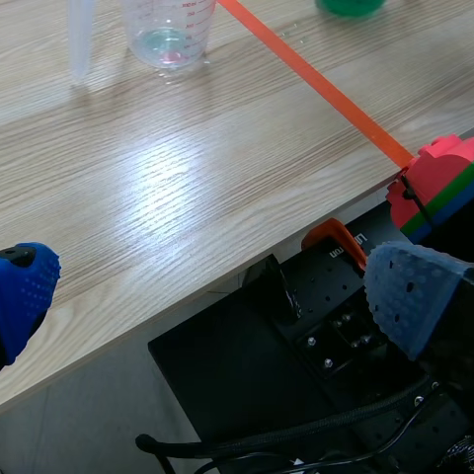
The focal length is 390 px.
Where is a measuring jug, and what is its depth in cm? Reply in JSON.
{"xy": [166, 30], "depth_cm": 31.6}
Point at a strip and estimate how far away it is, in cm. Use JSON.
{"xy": [338, 99], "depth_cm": 35.0}
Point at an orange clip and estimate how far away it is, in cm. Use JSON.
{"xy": [333, 229], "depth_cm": 53.3}
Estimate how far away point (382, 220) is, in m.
0.529
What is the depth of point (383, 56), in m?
0.383
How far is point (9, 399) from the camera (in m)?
0.219
